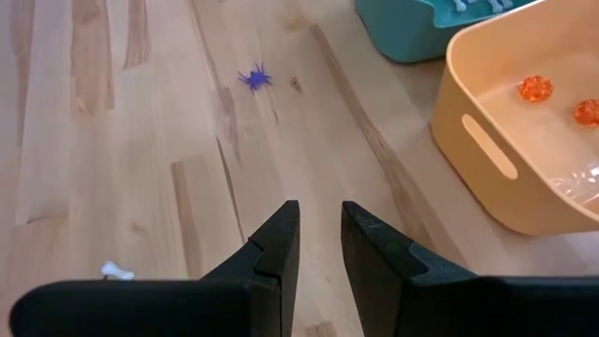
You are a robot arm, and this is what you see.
- How would the gripper need to translate, in its own coordinates, for its tips to touch the purple spider seen at (254, 77), in mm? A rough figure will do.
- left: 53mm, up: 33mm and forward: 211mm
